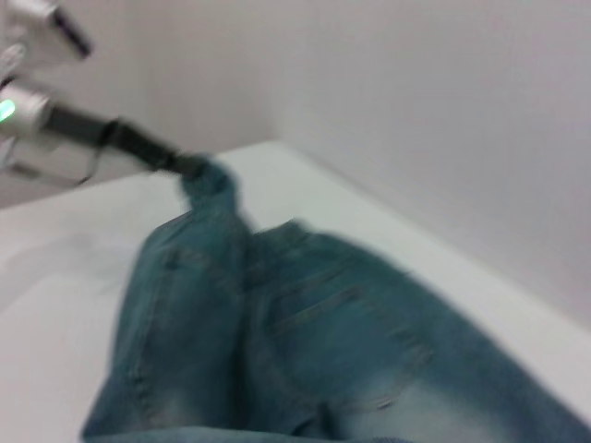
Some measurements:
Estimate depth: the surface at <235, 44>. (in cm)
91.9

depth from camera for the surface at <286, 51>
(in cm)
79.1

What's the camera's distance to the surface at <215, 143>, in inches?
43.9

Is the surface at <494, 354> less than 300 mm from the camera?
No

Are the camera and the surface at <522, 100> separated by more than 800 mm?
No

